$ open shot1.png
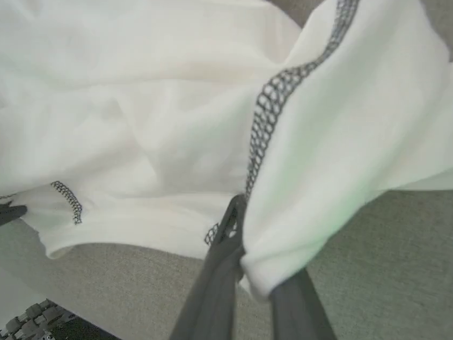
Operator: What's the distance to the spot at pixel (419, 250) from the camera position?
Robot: about 11.9 cm
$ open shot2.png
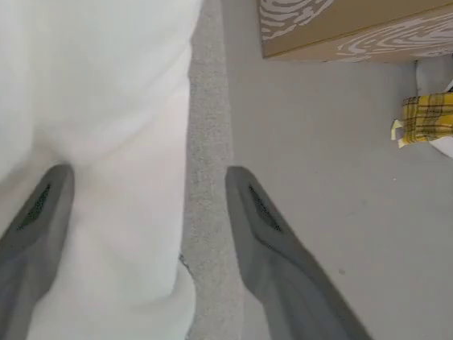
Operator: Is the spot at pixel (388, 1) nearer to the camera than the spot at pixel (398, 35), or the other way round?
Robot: the spot at pixel (388, 1)
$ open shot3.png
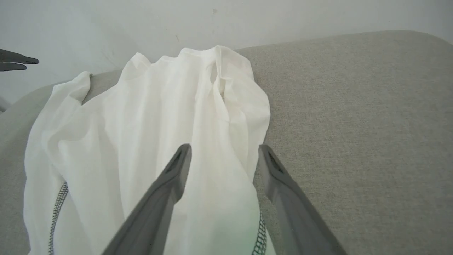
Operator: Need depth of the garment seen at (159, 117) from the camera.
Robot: about 22.3 cm
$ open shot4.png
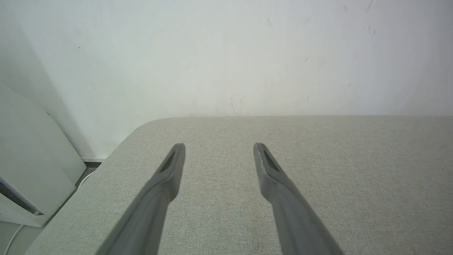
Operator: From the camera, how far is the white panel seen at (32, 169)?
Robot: about 60.9 cm
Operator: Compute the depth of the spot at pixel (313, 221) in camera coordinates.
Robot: about 5.6 cm
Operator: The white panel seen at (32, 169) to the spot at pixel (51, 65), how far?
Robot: about 39.6 cm
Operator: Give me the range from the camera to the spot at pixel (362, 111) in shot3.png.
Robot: about 19.2 cm
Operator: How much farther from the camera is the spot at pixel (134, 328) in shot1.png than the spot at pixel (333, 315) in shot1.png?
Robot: about 5.4 cm
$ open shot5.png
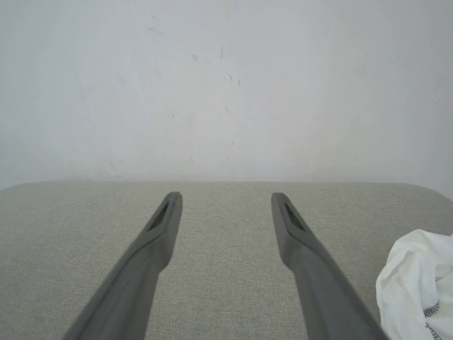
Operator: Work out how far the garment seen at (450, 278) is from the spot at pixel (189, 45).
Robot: about 57.4 cm
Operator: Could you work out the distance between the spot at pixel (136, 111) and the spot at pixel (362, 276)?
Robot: about 60.0 cm
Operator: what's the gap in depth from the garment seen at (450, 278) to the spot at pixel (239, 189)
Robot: about 28.0 cm
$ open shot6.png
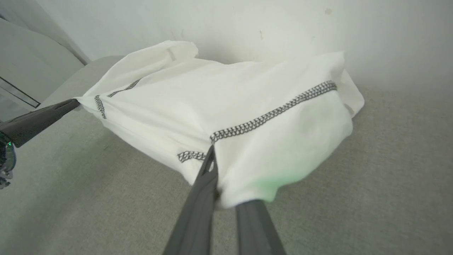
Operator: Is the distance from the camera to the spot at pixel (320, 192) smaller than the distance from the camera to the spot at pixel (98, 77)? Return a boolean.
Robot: true
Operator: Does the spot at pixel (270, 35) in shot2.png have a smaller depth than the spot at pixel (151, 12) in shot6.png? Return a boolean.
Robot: false
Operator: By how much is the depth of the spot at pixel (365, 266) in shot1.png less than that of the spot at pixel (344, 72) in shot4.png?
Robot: 40.6 cm
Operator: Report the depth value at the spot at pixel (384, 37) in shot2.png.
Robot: about 64.8 cm
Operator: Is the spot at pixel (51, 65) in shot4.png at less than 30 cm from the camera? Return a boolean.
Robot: false
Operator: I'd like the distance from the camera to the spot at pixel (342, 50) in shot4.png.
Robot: about 50.2 cm
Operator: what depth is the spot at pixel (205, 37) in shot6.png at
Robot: about 43.2 cm
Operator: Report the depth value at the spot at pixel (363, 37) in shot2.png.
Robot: about 62.7 cm
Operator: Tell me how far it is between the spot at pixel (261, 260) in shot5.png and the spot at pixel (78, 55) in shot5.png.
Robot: about 63.6 cm
